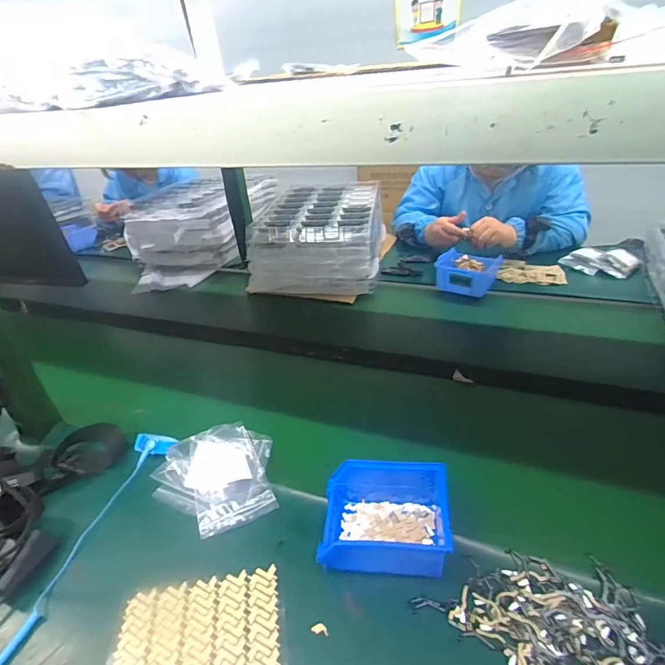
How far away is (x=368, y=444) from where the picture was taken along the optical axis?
65.6 cm

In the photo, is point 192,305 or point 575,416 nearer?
point 575,416

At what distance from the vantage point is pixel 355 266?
0.994 meters

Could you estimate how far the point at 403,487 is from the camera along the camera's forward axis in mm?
539

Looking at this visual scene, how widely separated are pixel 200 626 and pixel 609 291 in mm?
1002

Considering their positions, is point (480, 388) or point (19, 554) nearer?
point (19, 554)

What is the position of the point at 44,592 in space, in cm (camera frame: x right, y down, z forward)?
(-32.5, 29.3, 49.2)

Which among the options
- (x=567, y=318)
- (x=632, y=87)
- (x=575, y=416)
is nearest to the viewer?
(x=632, y=87)

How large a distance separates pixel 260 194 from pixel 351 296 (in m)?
0.585

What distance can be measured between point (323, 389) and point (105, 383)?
41.5 centimetres

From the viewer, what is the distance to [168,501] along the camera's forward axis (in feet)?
1.892

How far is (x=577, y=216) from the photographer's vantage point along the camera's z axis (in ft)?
3.655

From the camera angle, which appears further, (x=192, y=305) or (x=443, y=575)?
(x=192, y=305)

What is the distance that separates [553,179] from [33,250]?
130.6 cm

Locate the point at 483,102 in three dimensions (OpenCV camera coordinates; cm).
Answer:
(9.3, -14.1, 26.9)

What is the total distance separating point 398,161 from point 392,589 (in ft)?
1.391

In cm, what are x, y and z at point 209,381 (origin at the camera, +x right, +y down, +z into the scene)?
(-28.2, 11.2, 99.8)

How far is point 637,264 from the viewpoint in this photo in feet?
3.316

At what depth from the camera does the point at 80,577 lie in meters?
0.514

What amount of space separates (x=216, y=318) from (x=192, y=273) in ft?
0.592

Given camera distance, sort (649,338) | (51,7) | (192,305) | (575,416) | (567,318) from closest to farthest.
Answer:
(575,416) < (649,338) < (567,318) < (192,305) < (51,7)

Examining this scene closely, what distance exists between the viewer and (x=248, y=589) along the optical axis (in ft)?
1.571

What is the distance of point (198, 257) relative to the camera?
1.241 metres
